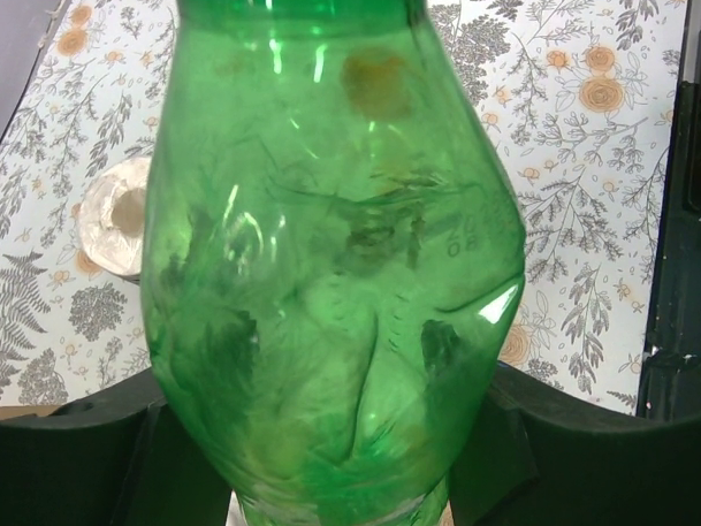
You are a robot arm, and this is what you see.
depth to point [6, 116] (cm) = 53.8
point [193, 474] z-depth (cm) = 9.1
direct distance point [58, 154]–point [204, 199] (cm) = 55.3
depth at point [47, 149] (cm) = 51.2
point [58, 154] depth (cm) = 50.7
